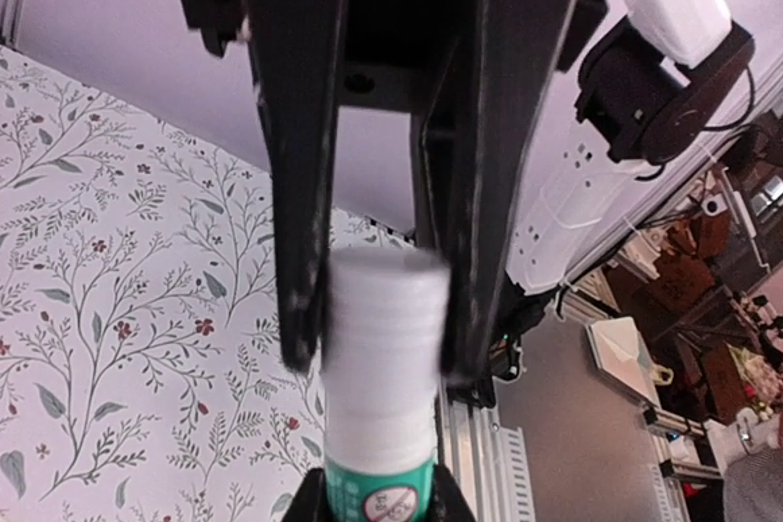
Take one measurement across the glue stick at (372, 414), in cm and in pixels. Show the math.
Physical span: about 1.8 cm
Endpoints: (327, 411), (433, 419)
Span in the image = sqrt((433 - 327)^2 + (419 - 411)^2) = 106 px
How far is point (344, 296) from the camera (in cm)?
6.2
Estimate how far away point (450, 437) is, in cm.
45.8
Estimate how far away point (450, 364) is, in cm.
6.7
